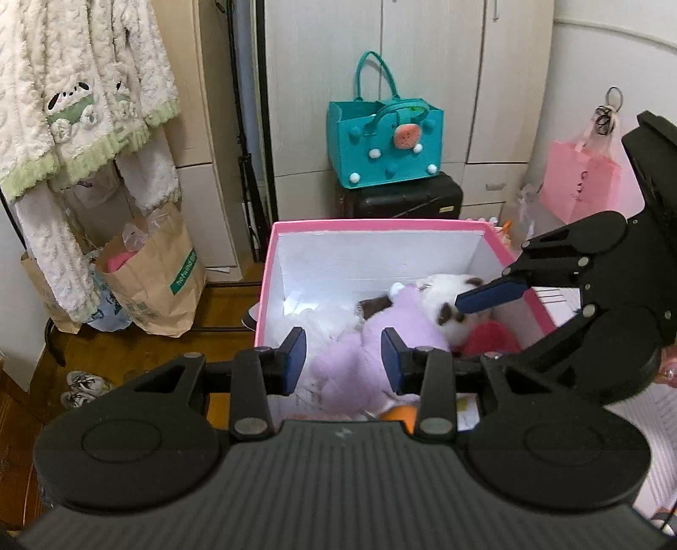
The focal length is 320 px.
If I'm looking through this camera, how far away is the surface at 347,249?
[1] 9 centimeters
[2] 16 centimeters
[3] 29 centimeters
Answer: [3] 29 centimeters
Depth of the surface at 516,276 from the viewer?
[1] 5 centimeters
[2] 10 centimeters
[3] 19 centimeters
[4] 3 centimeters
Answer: [3] 19 centimeters
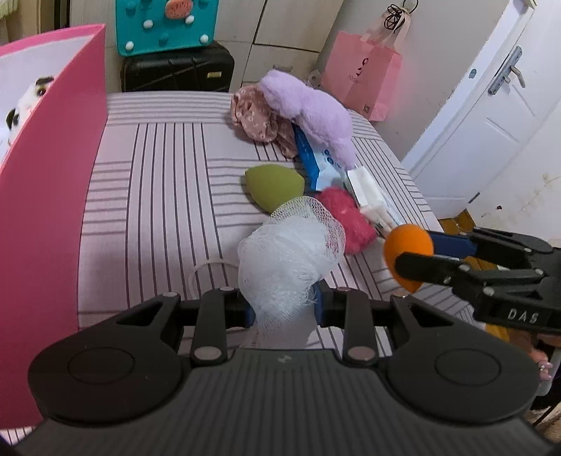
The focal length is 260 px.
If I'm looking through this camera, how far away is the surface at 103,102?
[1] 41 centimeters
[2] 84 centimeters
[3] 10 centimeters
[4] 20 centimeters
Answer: [4] 20 centimeters
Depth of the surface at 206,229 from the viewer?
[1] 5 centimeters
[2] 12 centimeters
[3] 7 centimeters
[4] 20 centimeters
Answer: [4] 20 centimeters
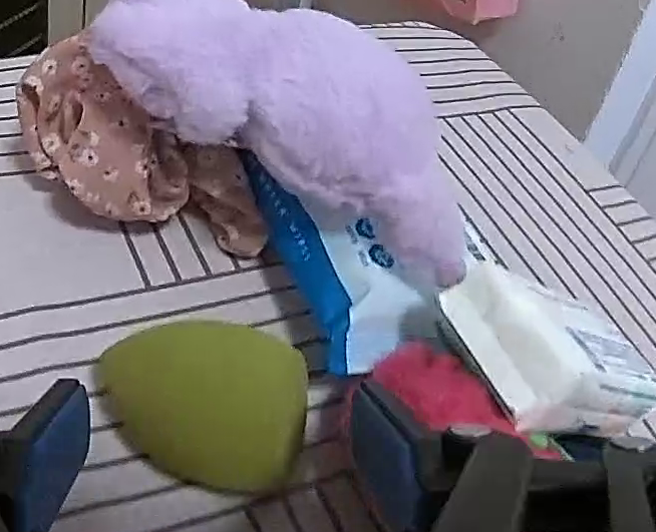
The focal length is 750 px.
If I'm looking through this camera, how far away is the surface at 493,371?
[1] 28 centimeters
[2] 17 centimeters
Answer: [2] 17 centimeters
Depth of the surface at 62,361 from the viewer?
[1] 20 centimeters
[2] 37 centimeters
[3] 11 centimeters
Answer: [1] 20 centimeters
